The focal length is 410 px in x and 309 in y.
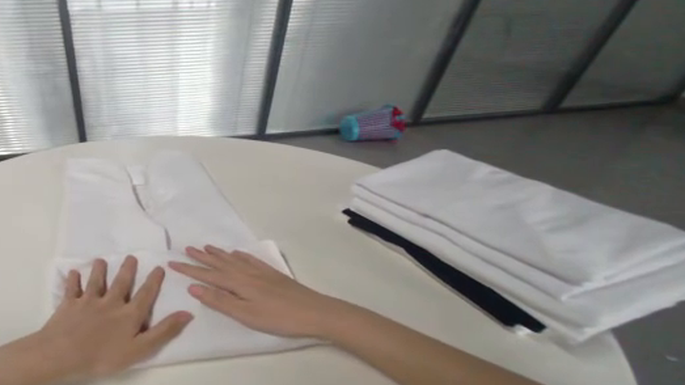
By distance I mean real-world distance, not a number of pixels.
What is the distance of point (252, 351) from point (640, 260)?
31.4 cm

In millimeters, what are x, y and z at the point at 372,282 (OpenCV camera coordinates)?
(27, 124, 490)

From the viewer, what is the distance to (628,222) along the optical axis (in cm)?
49.1

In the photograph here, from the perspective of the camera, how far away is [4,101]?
411.6 centimetres

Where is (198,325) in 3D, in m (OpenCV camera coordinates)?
(-0.110, 0.149, 0.335)

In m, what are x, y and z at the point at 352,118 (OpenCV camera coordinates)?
(0.043, -0.573, 2.744)

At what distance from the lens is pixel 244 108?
2.962 m

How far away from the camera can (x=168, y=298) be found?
359mm

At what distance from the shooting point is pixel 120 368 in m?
0.271

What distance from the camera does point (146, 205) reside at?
0.515 m

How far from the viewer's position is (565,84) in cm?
415.7

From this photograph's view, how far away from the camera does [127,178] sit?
56.1 cm

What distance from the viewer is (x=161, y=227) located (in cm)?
47.0
